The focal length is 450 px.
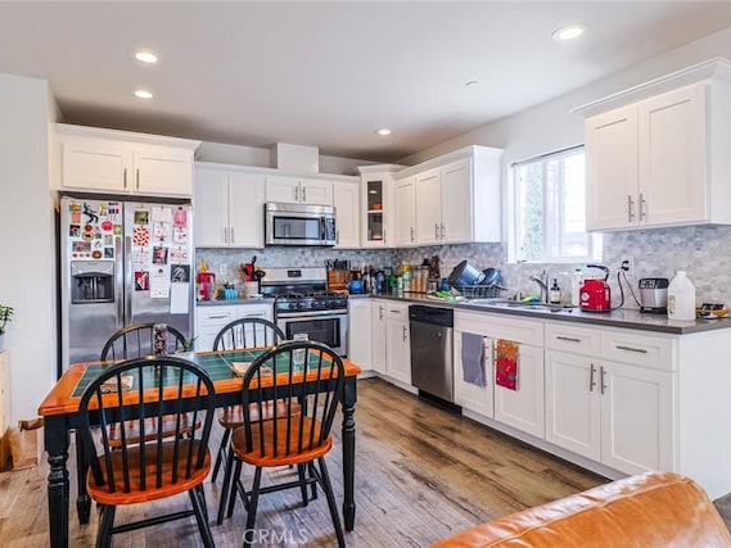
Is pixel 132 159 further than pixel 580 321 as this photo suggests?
Yes

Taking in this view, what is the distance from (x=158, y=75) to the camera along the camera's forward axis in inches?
121

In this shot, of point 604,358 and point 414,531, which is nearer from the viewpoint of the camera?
point 414,531

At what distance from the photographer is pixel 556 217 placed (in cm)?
380

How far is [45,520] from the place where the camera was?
2.21 meters

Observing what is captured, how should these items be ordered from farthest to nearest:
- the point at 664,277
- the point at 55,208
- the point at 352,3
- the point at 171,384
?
the point at 55,208, the point at 664,277, the point at 352,3, the point at 171,384

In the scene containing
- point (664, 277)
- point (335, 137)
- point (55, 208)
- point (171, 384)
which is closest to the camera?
point (171, 384)

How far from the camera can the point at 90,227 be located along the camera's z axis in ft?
11.3

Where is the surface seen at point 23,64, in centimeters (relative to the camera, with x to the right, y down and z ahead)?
(-225, -138, 290)

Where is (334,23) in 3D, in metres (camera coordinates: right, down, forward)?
(-0.17, -1.38, 2.47)

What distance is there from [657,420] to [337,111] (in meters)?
3.18

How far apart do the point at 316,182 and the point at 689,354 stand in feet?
12.2

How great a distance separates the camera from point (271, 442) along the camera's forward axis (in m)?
2.00

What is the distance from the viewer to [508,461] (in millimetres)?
2875

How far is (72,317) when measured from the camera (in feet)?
11.0

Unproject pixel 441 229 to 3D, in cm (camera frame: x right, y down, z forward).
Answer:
(75, -44, 443)

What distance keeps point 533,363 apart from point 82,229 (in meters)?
3.46

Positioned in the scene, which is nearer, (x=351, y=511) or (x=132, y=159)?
(x=351, y=511)

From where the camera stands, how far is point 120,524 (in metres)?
2.22

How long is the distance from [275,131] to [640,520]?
428cm

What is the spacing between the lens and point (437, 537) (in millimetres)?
2071

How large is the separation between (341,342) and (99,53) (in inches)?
127

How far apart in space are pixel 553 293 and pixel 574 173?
38.8 inches
